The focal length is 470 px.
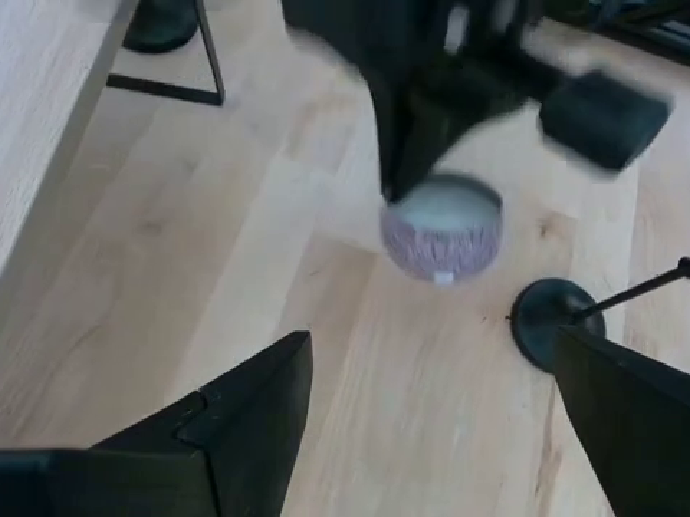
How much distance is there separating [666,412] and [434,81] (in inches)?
6.07

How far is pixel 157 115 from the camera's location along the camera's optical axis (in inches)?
13.90

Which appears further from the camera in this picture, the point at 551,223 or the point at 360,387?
the point at 551,223

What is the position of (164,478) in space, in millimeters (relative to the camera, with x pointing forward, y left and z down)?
(52, 19, 24)

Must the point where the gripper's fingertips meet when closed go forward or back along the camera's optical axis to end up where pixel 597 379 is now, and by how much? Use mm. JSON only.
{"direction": "back", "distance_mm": 25}

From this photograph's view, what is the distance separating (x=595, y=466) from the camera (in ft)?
0.279

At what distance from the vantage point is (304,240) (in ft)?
1.074

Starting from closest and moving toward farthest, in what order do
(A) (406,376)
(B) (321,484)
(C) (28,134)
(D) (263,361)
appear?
1. (D) (263,361)
2. (C) (28,134)
3. (B) (321,484)
4. (A) (406,376)

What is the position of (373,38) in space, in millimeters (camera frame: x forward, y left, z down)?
(137, -9, -65)

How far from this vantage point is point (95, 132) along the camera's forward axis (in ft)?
1.131

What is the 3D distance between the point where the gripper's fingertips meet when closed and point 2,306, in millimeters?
143

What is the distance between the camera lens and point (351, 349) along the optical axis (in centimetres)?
30.4

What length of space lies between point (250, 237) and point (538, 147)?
0.239 m

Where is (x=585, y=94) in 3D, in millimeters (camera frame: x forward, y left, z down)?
(146, -79, -54)

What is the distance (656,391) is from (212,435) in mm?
66

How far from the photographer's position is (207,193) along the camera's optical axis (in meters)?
0.335

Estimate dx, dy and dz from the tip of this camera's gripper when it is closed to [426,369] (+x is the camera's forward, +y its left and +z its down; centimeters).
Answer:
(19.4, -3.4, 5.3)

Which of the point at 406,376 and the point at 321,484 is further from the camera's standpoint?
the point at 406,376

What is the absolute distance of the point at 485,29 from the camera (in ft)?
0.544

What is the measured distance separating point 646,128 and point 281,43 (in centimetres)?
31.5

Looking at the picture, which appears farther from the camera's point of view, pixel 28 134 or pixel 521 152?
pixel 521 152

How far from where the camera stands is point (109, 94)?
1.170ft

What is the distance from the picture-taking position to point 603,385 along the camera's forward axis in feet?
0.267

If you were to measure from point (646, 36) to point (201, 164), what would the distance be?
0.411m

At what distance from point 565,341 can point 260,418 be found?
0.065 meters

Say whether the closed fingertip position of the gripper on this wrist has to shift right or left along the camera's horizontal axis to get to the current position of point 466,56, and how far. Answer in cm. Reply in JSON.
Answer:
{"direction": "right", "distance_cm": 2.7}

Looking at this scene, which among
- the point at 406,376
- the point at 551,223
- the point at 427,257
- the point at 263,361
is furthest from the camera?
the point at 551,223
